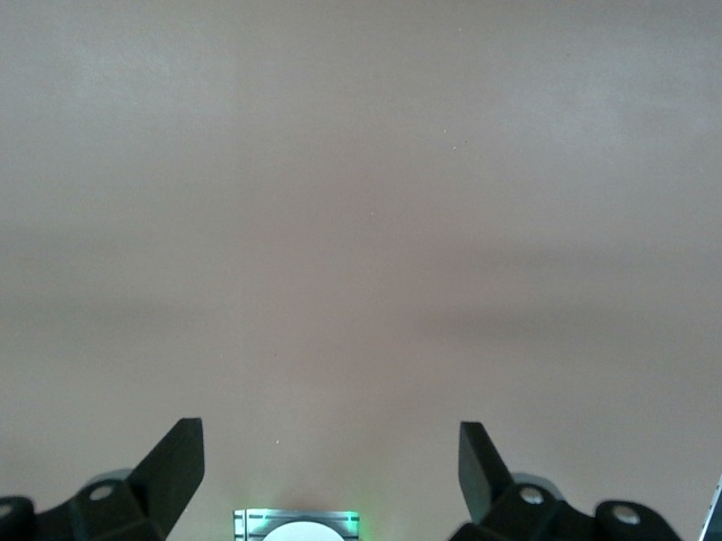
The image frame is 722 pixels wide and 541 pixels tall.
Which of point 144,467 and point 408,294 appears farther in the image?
point 408,294

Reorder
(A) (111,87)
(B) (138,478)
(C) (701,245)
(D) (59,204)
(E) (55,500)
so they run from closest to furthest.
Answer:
(B) (138,478)
(A) (111,87)
(D) (59,204)
(C) (701,245)
(E) (55,500)

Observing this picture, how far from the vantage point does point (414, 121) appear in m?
0.522

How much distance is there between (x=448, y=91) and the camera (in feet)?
1.685

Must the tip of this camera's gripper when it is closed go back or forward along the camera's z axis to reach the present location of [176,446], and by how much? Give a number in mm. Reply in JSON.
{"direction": "back", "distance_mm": 36}

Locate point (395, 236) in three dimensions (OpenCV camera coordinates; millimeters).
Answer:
(40, -46, 559)

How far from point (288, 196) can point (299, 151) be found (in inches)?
2.22

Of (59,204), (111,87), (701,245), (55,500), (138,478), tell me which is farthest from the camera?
(55,500)

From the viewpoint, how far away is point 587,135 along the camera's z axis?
531 mm

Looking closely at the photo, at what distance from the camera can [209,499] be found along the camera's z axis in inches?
26.11

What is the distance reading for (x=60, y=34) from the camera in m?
0.483

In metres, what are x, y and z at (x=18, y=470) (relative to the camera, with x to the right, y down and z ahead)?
(-0.507, 0.292, 0.637)

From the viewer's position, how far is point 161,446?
128 millimetres

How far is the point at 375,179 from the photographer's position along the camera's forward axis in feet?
1.769

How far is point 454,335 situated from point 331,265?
194mm

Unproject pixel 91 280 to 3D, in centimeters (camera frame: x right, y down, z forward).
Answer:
(-35.3, 1.0, 56.2)

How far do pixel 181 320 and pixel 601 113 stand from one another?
1.951ft

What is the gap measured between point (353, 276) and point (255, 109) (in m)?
0.236

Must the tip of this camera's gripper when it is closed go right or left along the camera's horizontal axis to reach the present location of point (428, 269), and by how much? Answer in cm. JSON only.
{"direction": "right", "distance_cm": 9.5}

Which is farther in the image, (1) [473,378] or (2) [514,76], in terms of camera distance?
(1) [473,378]

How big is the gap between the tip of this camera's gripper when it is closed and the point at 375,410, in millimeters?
485

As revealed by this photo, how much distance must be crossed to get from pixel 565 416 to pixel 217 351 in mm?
510

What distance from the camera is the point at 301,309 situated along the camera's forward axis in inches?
22.92

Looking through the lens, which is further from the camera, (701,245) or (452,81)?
(701,245)

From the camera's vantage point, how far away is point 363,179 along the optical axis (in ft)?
1.768

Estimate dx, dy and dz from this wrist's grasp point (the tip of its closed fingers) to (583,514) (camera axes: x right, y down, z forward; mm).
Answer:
(64, -1, -58)

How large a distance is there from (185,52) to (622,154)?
0.537 meters
